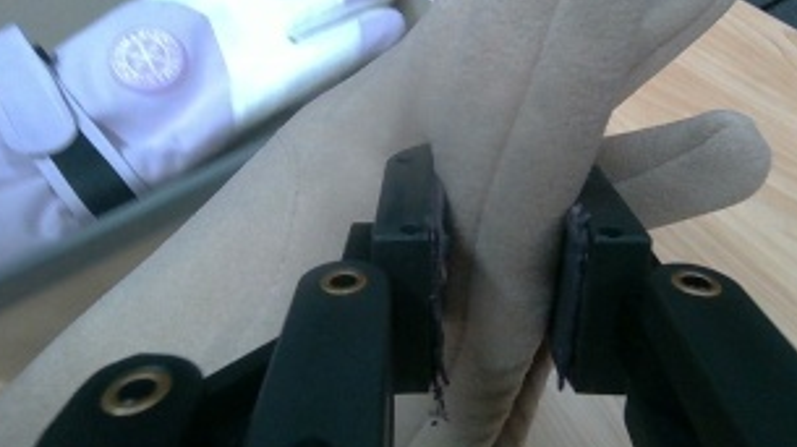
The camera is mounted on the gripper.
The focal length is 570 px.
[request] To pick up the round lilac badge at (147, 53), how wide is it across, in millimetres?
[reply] 29 millimetres
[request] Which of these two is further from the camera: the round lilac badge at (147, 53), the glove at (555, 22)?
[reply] the round lilac badge
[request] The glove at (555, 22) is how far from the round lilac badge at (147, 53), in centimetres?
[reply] 21.4 centimetres
